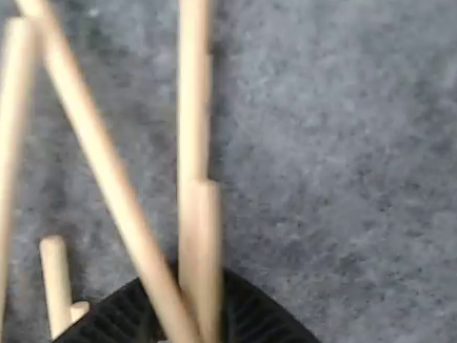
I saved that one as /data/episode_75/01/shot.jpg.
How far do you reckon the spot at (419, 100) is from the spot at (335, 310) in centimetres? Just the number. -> 5.5
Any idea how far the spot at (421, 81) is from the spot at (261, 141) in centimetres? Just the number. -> 3.8
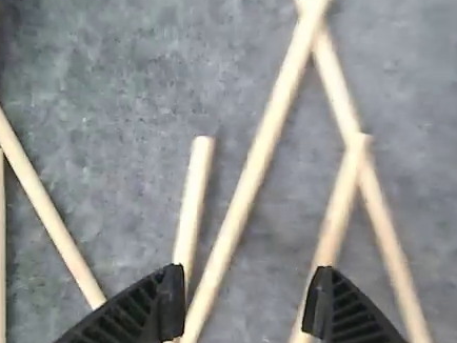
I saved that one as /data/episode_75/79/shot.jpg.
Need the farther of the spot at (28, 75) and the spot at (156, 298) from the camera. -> spot at (28, 75)
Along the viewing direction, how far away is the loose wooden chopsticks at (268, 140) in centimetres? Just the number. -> 15.8
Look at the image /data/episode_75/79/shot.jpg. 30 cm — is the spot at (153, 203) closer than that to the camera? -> yes
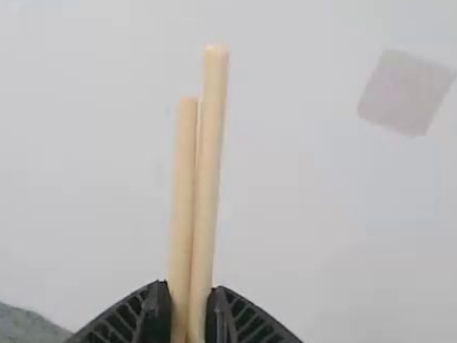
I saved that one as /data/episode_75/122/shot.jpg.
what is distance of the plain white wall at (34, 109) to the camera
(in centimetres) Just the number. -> 47.0
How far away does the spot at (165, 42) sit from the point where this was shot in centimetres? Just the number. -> 41.2
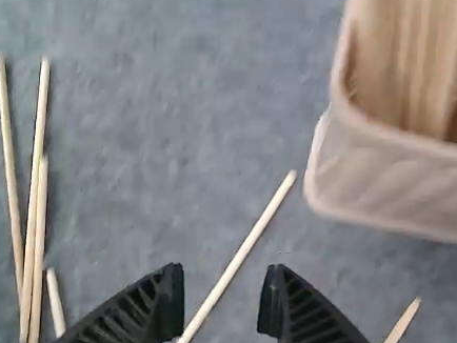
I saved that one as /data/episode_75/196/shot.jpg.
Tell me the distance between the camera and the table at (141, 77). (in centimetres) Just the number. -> 33.5
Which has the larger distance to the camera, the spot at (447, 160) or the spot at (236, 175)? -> spot at (236, 175)
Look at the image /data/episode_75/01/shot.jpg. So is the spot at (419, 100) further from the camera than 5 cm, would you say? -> yes
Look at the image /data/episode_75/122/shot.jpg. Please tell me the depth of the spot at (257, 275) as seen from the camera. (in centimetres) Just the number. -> 45.2
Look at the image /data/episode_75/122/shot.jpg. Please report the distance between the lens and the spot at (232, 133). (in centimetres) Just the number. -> 41.8
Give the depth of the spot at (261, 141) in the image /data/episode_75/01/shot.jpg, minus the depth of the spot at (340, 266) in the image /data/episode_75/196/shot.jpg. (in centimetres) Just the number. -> -17.2
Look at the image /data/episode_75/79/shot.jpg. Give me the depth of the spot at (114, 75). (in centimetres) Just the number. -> 15.7
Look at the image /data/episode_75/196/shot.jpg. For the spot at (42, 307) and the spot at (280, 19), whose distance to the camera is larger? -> spot at (280, 19)
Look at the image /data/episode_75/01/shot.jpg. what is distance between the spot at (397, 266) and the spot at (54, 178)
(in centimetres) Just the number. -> 8.7
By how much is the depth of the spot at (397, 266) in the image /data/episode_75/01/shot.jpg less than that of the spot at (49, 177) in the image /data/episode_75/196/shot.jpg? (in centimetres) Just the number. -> 20.1
